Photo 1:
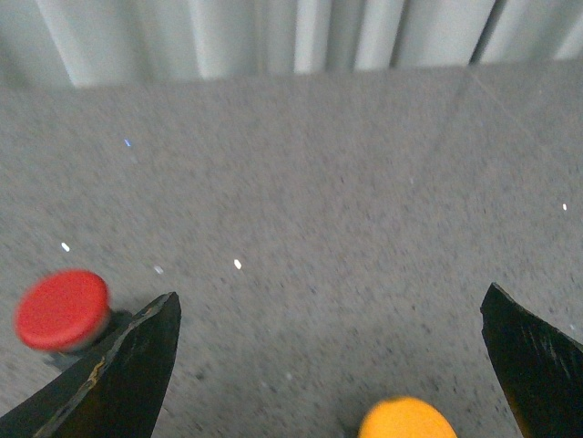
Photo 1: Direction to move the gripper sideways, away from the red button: right.
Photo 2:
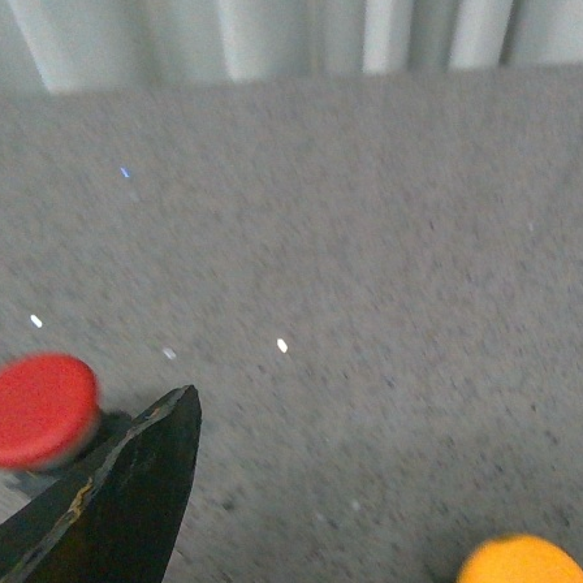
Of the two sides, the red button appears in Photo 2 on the left.
